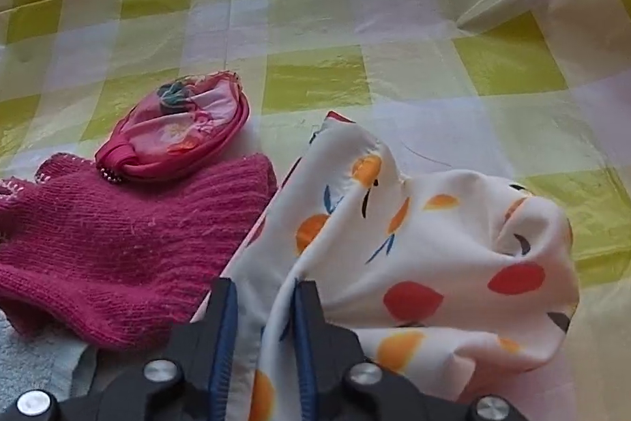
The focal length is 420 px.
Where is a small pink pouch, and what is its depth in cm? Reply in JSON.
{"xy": [172, 141], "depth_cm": 17.6}
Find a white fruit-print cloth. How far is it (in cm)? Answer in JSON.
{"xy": [432, 250], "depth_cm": 10.8}
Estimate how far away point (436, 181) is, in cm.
12.5
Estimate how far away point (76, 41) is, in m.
0.285
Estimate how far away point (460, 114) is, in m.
0.184
